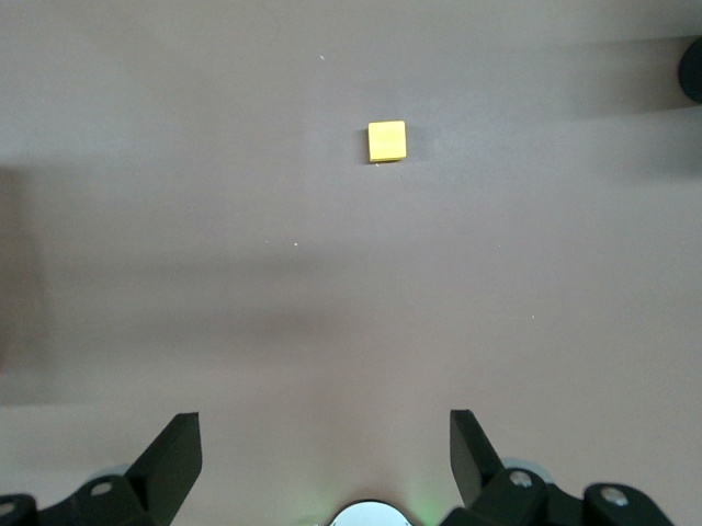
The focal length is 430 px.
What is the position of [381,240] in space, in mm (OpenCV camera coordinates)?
(42, -37, 654)

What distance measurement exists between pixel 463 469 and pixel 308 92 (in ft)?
1.925

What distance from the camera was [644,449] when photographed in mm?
707

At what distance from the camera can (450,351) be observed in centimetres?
68.3

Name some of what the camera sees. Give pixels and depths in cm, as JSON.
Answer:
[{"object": "block", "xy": [386, 140], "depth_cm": 58.5}]

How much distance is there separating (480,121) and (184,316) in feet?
1.796

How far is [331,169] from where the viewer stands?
25.06 inches

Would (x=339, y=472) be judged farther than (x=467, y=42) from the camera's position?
Yes

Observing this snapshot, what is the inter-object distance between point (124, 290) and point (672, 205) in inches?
33.86

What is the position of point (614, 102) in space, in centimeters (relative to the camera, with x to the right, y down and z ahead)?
(38.0, -23.6, 61.2)

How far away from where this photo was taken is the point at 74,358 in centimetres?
69.7

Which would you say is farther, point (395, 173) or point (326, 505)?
point (326, 505)

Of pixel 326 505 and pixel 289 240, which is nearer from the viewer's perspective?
pixel 289 240

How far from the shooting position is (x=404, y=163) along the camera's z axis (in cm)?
63.3

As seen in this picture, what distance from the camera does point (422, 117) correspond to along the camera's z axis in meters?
0.621

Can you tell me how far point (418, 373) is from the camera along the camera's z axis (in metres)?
0.691

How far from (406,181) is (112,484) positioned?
0.580 meters

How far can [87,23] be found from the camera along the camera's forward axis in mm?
606
